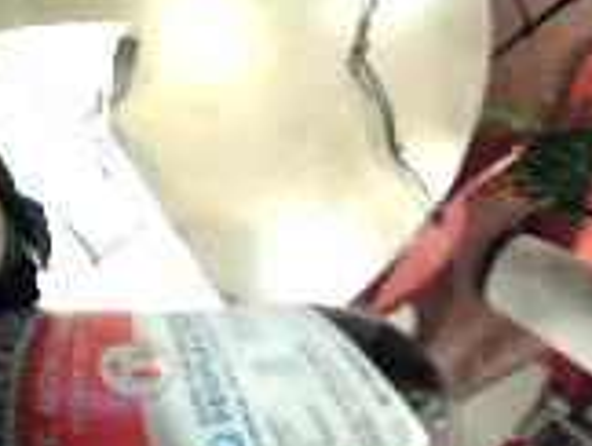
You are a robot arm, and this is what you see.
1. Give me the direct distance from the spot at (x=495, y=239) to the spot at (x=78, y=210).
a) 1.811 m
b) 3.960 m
a
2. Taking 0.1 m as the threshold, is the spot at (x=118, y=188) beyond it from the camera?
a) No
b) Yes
b
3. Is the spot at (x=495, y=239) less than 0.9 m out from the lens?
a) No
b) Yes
a
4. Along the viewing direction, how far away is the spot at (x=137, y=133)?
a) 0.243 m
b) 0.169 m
a
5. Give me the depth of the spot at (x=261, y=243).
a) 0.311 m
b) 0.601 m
a
